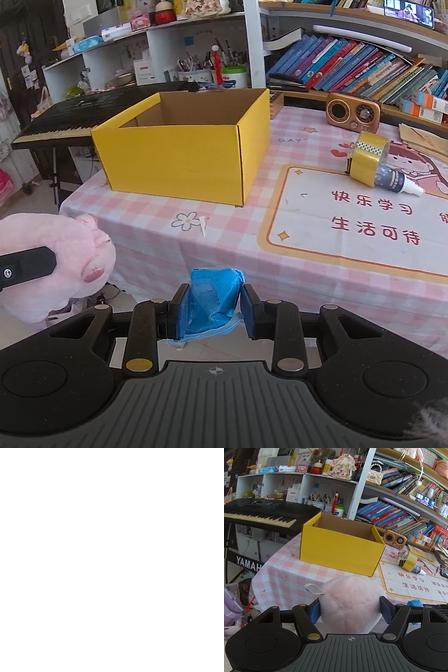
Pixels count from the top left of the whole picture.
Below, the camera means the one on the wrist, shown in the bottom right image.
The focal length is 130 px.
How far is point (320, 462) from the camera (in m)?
0.664
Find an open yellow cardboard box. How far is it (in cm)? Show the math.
Position in the image: (341, 548)
Opposite edges: (301, 534), (382, 553)
Apparent size = sqrt((382 - 301)^2 + (553 - 534)^2) = 83 px
Physical size: about 23.7 cm
Distance = focal length * physical size / apparent size = 130 * 23.7 / 83 = 37.1 cm
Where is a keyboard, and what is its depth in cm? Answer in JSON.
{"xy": [260, 513], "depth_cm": 60.1}
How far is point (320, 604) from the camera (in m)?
0.121
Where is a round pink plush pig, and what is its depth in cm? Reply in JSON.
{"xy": [350, 603], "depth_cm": 11.6}
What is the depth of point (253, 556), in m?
1.052
